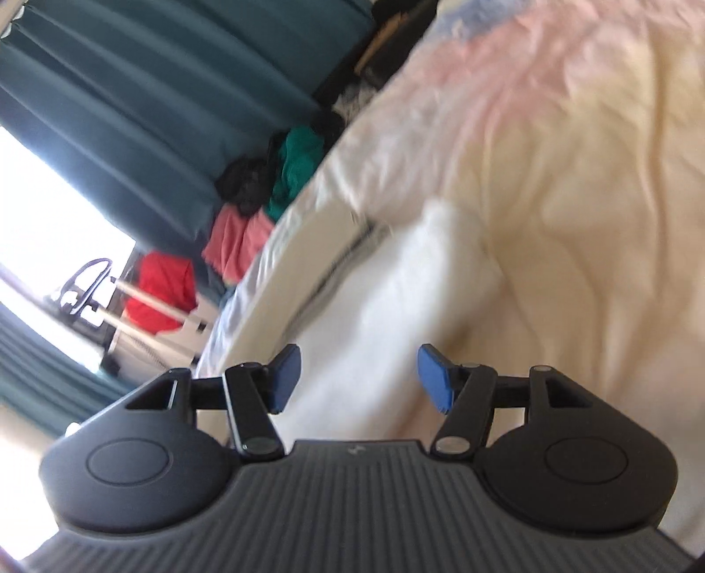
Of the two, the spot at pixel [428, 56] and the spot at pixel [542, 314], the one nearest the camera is the spot at pixel [542, 314].
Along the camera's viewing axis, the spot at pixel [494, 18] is 369 millimeters out.
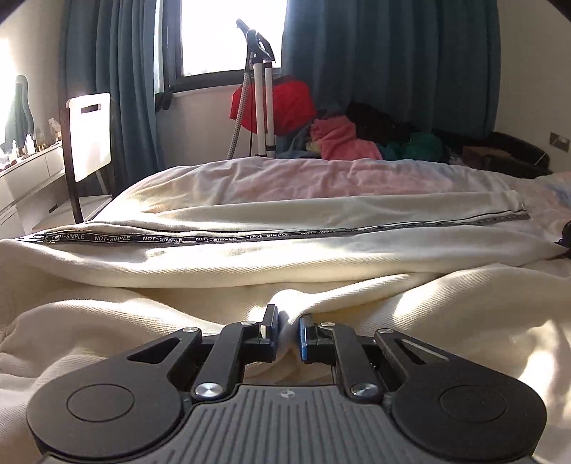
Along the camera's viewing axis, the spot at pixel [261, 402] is 57 millimeters out.
